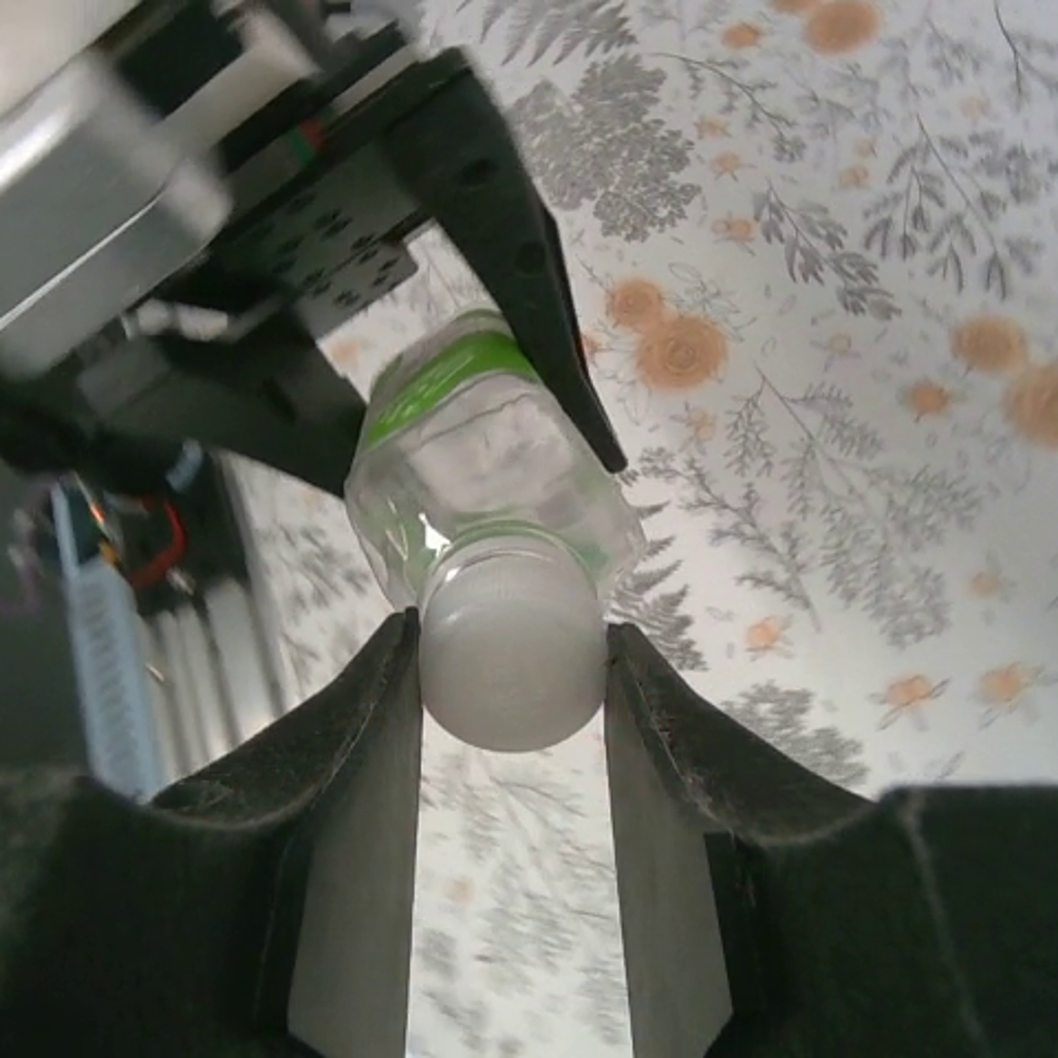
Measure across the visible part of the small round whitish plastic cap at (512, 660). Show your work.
Real span: about 3.6 cm
Opposite edges: (512, 538), (512, 750)
Span in the image = 750 - 538 = 212 px
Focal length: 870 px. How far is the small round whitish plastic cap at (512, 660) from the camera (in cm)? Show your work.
Depth = focal length * real span / span in the image = 870 * 3.6 / 212 = 14.8 cm
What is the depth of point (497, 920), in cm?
37.6
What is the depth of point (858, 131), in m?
0.459
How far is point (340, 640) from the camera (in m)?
0.452
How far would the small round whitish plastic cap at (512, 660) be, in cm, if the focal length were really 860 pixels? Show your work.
Depth = focal length * real span / span in the image = 860 * 3.6 / 212 = 14.6 cm
